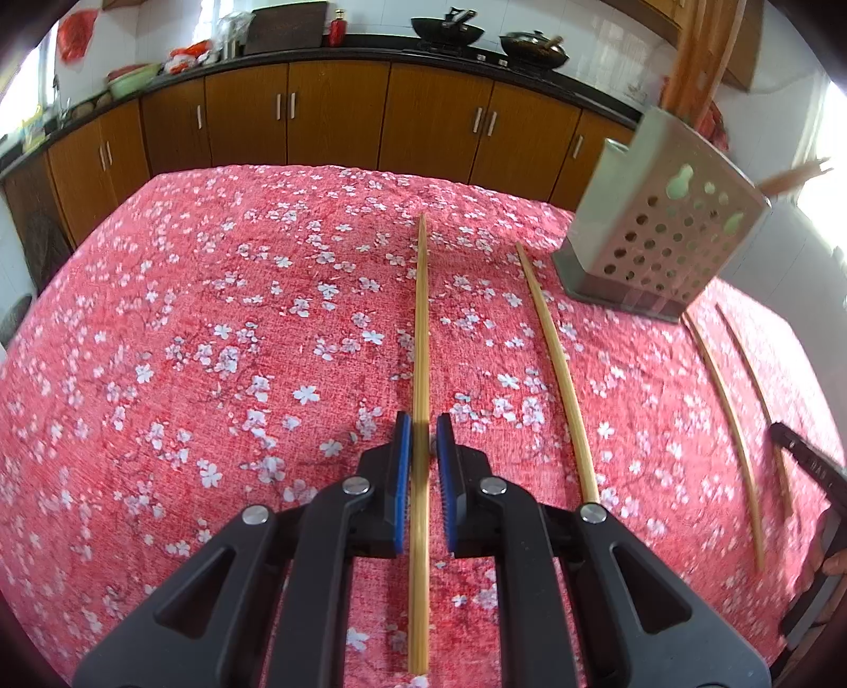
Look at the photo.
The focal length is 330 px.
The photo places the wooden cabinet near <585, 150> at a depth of 105.5 centimeters.
